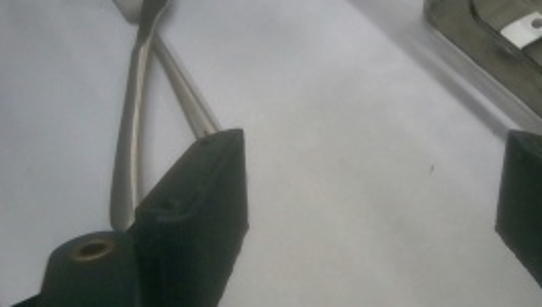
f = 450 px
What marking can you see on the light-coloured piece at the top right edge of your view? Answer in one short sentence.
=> It has a small dark round spot that looks like a hole.
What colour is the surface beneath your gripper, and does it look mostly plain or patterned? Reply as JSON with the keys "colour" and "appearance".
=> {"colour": "white", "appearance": "plain"}
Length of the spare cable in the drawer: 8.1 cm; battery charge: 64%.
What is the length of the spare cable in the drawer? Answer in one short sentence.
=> The spare cable in the drawer is 8.1 cm long.
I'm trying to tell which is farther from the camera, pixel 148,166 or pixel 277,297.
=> Pixel 148,166.
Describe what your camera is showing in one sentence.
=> Two dark gripper jaws are open above a pale surface, with slim metallic utensils crossing at the upper left and part of a greyish, round-cornered object at the upper right.
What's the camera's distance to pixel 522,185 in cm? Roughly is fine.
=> 9 centimeters.
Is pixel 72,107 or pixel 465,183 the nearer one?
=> Pixel 465,183.
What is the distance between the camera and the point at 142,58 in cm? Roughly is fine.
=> 27 centimeters.
